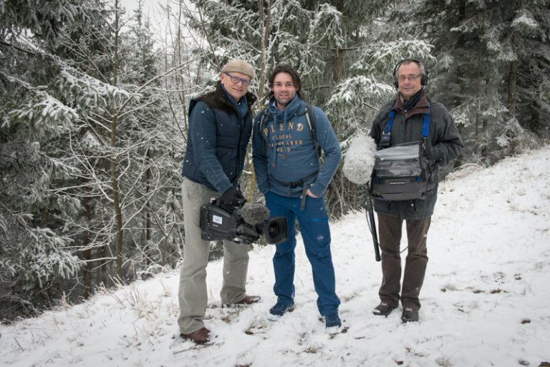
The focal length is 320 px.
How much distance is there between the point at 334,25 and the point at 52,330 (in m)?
8.46

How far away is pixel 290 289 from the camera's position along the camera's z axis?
12.1 ft

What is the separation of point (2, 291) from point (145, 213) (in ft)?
19.4

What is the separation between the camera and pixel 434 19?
13430mm

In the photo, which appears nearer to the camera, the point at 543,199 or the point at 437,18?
the point at 543,199

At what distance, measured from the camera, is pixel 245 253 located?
3951 millimetres

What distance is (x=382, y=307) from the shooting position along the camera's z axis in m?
3.42

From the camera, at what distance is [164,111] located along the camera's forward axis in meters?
14.9

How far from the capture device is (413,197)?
9.91ft

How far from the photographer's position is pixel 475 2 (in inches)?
458

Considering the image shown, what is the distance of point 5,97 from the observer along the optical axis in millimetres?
5023

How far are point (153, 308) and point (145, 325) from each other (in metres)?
0.32

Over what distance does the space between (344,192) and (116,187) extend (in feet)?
27.7

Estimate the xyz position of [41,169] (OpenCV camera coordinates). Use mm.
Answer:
(-4448, -259, 6145)

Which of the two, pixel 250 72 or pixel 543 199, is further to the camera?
pixel 543 199

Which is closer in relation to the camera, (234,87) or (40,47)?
(234,87)

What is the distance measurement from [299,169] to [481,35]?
40.8ft

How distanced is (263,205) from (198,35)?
7355 mm

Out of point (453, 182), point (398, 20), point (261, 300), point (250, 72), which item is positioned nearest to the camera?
point (250, 72)

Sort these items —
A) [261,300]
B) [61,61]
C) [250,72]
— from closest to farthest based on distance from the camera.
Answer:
[250,72] < [261,300] < [61,61]

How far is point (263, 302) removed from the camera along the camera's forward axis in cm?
401

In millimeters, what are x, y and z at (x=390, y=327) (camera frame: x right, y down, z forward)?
(1120, 1394, 3129)

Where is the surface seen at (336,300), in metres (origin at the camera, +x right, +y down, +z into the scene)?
(0.63, 1.19, 3.28)
